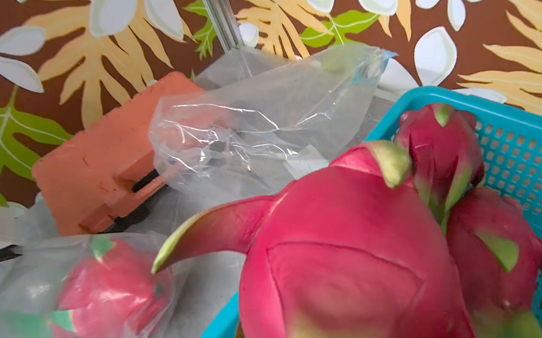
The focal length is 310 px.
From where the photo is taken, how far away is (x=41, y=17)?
555 mm

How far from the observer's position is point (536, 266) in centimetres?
20.2

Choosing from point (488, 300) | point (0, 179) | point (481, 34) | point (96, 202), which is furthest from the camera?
point (0, 179)

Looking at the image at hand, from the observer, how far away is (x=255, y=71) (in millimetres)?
654

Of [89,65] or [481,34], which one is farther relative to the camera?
[89,65]

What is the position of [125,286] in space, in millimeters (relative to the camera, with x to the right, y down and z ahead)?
(-134, 105, 322)

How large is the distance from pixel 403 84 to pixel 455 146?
0.945 feet

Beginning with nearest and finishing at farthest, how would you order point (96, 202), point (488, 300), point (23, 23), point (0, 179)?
point (488, 300)
point (96, 202)
point (23, 23)
point (0, 179)

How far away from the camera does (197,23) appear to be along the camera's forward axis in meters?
0.719

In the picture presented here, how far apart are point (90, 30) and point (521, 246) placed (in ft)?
2.233

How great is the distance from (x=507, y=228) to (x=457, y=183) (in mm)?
52

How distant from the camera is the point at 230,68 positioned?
2.233ft

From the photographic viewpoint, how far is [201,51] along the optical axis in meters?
0.748

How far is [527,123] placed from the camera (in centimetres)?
25.7

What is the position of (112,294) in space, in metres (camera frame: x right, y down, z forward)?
(-0.145, 0.112, 0.320)

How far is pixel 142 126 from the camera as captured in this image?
0.530m

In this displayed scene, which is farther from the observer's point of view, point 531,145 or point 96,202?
point 96,202

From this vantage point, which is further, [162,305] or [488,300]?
[162,305]

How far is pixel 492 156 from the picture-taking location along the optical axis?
29.7 cm

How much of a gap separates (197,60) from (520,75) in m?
0.631

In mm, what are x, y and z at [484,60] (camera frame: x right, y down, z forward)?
(283, -136, 373)

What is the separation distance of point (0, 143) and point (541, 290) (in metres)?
0.761

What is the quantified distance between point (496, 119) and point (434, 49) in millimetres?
184
